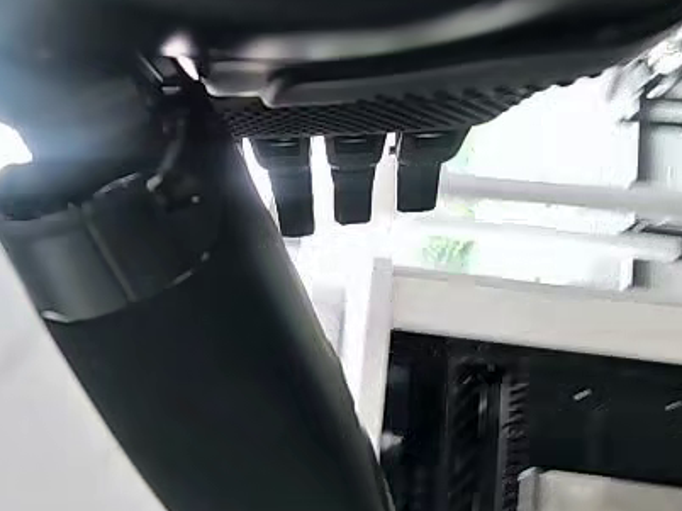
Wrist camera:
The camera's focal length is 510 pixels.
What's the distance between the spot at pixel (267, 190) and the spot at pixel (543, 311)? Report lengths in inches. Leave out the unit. 32.1
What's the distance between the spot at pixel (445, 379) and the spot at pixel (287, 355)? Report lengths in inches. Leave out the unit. 32.1
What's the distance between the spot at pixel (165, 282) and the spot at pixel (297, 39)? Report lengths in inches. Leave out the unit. 1.3
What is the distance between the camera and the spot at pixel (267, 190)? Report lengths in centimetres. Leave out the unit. 15.6
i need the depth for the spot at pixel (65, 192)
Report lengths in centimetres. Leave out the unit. 6.0
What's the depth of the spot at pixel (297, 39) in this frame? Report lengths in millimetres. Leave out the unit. 53
